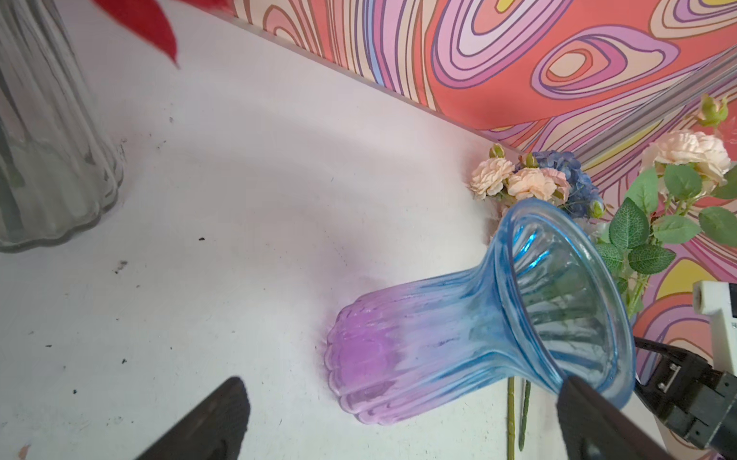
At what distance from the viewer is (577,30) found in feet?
1.596

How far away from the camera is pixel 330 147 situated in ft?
1.354

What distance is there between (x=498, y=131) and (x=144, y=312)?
66.5 centimetres

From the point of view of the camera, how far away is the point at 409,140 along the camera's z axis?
1.645ft

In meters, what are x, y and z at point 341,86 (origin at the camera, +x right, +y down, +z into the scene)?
(-0.038, -0.199, 0.472)

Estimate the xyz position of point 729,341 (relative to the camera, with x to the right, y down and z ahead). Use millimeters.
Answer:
(334, 97, 266)

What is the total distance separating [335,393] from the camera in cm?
29.8

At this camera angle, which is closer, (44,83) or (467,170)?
(44,83)

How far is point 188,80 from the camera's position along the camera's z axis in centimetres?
35.1

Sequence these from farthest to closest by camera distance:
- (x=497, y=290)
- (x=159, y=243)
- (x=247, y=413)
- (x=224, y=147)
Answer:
1. (x=224, y=147)
2. (x=159, y=243)
3. (x=497, y=290)
4. (x=247, y=413)

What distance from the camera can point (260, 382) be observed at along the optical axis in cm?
27.5

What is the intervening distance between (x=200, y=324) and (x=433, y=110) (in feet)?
1.674

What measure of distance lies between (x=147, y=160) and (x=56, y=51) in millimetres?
142

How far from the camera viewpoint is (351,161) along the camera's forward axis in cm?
42.2

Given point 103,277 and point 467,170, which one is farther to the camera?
point 467,170

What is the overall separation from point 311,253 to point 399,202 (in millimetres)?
148

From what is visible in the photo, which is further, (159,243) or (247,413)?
(159,243)

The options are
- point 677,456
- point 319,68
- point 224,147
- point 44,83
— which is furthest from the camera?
point 677,456

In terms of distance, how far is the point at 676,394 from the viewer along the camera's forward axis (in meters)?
0.276

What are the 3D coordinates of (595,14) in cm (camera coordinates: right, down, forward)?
(36.5, -32.5, 46.3)

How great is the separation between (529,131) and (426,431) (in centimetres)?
61.1

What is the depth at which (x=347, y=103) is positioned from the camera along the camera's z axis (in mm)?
462

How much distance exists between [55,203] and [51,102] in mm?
74
